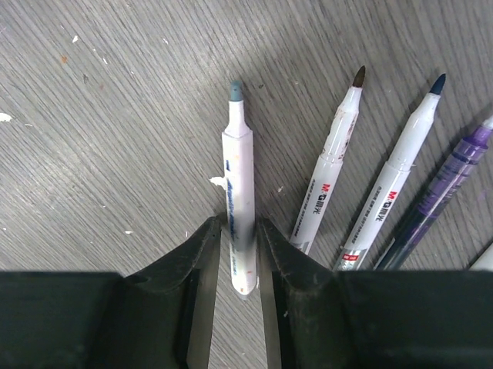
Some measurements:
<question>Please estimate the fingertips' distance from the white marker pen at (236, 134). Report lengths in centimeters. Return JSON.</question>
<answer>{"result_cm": 4.9}</answer>
